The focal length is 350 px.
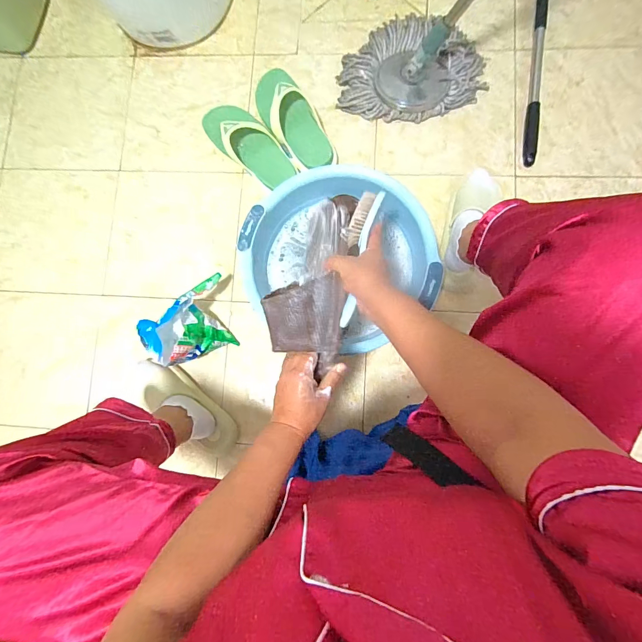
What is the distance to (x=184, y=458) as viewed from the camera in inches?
29.51

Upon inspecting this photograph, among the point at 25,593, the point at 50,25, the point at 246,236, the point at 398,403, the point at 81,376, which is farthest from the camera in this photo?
the point at 50,25

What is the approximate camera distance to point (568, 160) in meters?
0.787

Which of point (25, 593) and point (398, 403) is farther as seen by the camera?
point (398, 403)

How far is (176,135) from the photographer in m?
0.864

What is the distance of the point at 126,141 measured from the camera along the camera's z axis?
87.2cm

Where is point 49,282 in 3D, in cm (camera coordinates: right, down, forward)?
(-68.5, -9.7, 88.6)

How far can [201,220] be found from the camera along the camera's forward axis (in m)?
0.865

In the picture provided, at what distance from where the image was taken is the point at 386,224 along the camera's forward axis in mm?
743

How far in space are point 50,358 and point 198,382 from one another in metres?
0.388

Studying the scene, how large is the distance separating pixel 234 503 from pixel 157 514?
0.095m

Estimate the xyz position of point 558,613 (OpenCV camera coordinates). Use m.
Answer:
(0.109, 0.134, 0.161)

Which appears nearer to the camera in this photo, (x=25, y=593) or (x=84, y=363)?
(x=25, y=593)

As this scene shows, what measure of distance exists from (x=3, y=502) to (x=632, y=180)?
1.168m

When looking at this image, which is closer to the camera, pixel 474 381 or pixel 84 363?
pixel 474 381

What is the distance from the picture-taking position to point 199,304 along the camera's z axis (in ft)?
2.666

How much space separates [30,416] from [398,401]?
85.6 centimetres

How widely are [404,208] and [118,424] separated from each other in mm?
603

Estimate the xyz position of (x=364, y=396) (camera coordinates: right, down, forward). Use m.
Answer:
(0.095, 0.164, 0.766)

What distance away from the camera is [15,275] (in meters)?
0.906

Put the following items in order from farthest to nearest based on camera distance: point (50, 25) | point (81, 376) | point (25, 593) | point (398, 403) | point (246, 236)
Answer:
point (50, 25) → point (81, 376) → point (398, 403) → point (246, 236) → point (25, 593)

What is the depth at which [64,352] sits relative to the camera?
2.797 feet

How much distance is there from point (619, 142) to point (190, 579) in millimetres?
1101
